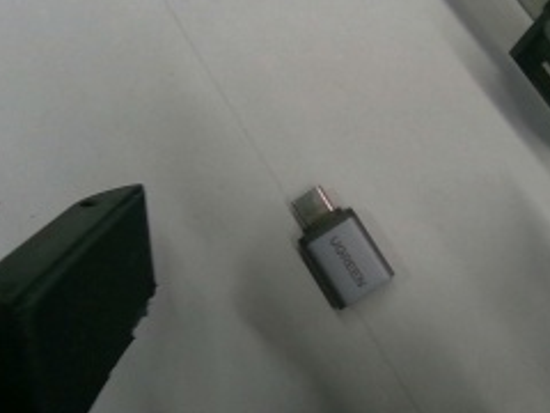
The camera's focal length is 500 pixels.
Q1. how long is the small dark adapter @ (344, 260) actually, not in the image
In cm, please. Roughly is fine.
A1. 3 centimeters

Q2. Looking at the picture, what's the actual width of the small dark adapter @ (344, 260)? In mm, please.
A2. 15 millimeters

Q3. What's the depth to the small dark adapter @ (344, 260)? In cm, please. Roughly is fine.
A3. 11 centimeters

